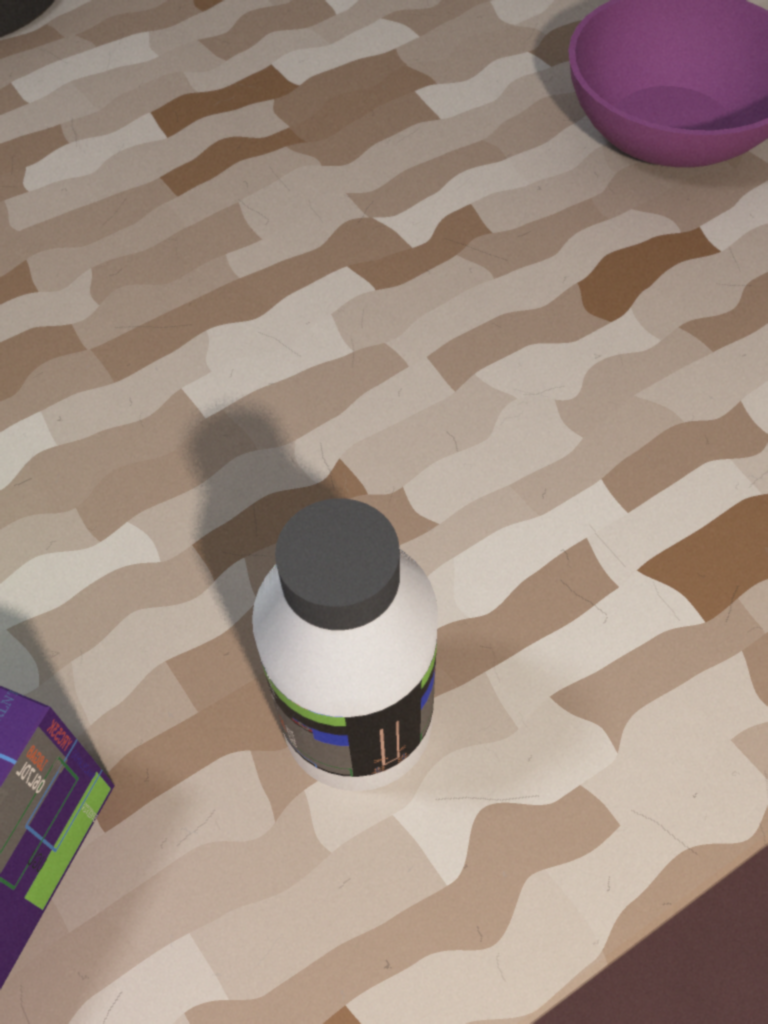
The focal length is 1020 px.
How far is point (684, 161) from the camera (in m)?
0.452
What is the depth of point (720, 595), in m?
0.360
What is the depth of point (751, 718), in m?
0.336
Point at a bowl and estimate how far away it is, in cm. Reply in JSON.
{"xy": [674, 78], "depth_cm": 50.4}
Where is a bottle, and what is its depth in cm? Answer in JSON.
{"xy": [348, 645], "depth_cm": 25.2}
